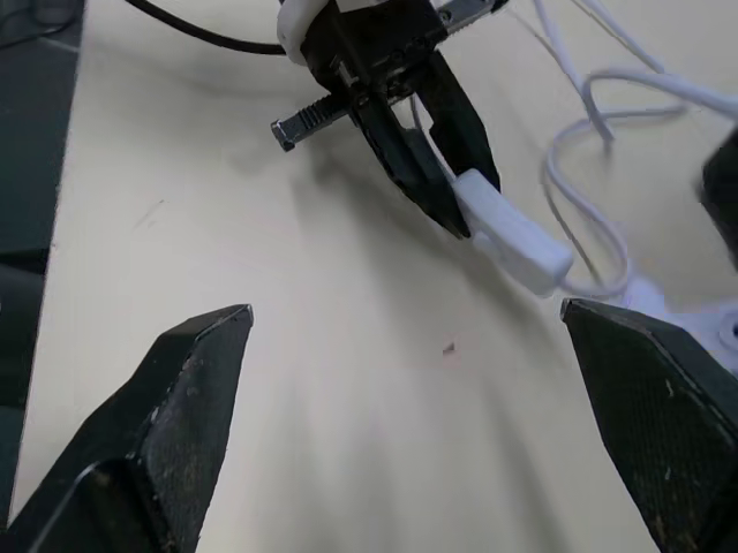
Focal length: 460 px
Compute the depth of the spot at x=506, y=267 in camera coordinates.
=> Roughly 7.0 in from the viewpoint.
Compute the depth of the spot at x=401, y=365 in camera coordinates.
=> Roughly 7.6 in from the viewpoint.
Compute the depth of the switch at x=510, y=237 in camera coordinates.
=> Roughly 6.6 in from the viewpoint.
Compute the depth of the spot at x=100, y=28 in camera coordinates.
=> Roughly 10.5 in from the viewpoint.
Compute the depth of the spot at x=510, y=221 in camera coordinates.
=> Roughly 6.7 in from the viewpoint.
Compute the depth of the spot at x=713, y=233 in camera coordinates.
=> Roughly 9.8 in from the viewpoint.
